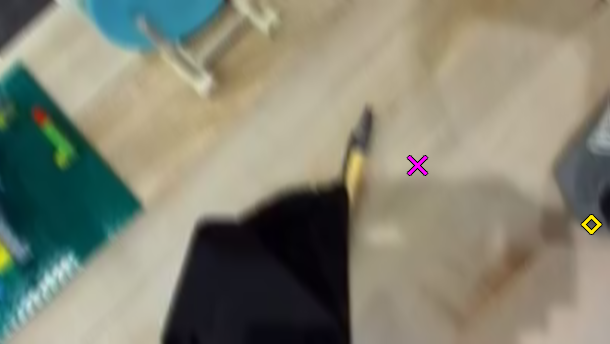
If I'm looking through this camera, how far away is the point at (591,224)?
approximately 37.6 cm

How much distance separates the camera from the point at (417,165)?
approximately 40.3 cm

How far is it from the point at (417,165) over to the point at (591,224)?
approximately 12.7 cm

